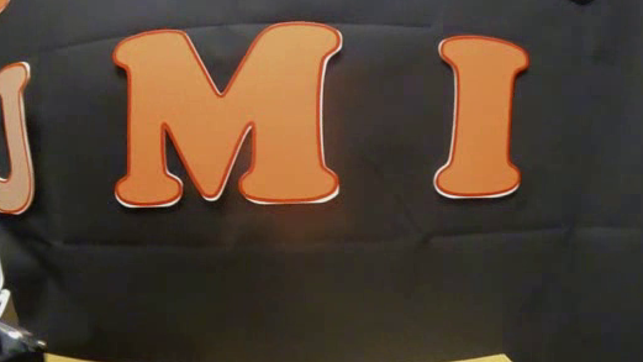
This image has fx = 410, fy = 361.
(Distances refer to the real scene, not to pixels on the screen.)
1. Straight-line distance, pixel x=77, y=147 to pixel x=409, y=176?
21.8 inches
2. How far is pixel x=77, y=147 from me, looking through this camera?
22.7 inches
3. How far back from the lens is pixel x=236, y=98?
22.3 inches
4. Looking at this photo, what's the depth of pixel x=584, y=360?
25.0 inches
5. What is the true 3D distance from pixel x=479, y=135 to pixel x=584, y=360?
24.2 inches
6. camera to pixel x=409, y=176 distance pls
23.3 inches
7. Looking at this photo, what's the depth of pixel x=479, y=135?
23.2 inches
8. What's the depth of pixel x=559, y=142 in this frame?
23.6 inches
